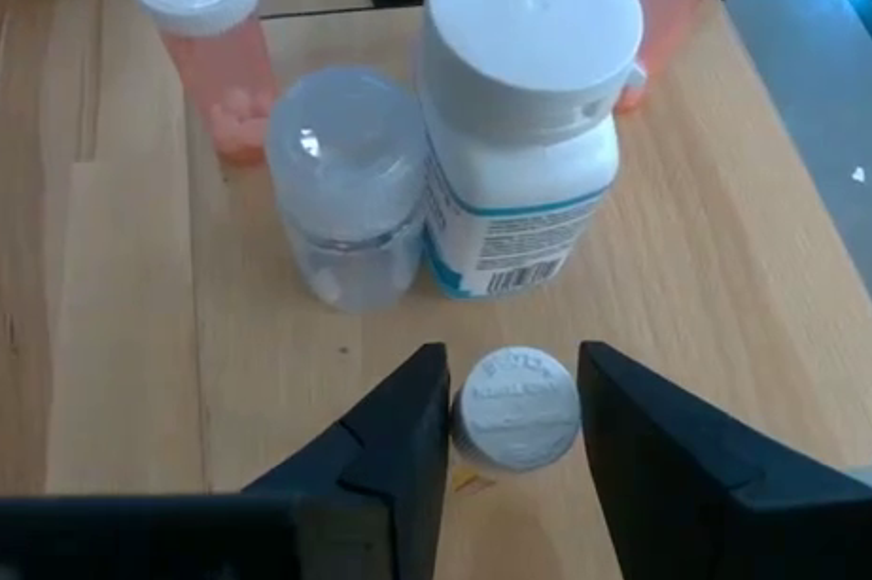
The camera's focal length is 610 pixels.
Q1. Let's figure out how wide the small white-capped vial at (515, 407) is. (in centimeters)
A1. 1.9 cm

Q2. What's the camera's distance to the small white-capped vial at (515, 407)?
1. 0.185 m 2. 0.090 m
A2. 2

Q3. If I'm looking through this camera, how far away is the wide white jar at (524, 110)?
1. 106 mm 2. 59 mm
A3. 1

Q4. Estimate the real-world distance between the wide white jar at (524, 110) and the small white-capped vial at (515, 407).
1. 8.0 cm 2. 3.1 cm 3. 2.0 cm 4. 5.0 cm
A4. 4

